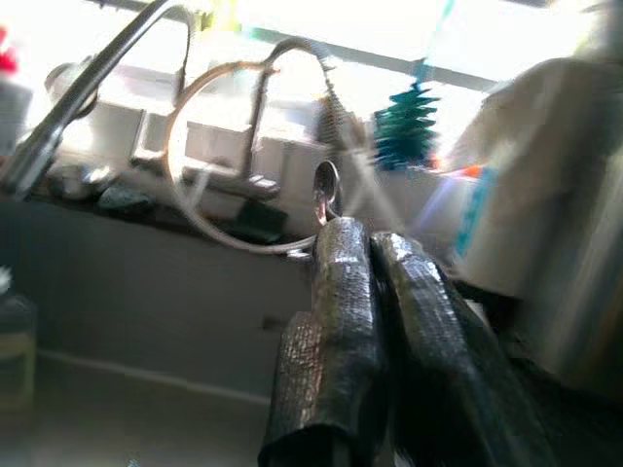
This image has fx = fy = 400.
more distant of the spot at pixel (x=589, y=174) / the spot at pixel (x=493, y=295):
The spot at pixel (x=493, y=295).
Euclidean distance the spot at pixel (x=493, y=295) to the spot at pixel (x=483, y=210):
9.2 centimeters.
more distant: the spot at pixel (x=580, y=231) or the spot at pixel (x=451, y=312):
The spot at pixel (x=580, y=231).
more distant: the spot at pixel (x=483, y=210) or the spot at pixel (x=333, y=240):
The spot at pixel (x=483, y=210).
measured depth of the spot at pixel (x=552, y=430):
26.2 centimeters.
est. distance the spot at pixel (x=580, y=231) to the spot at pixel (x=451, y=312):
32.4 centimeters.
